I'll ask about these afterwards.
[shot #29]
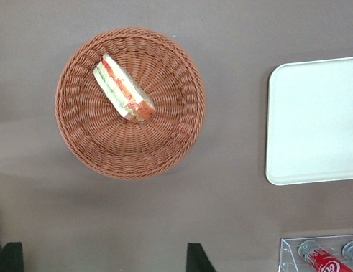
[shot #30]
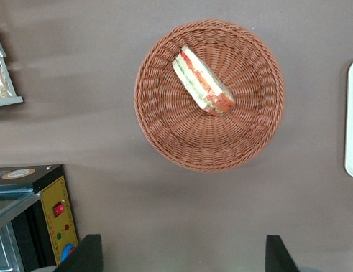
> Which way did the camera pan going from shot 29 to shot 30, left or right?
left
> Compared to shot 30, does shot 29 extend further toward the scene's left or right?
right
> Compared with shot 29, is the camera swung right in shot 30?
no
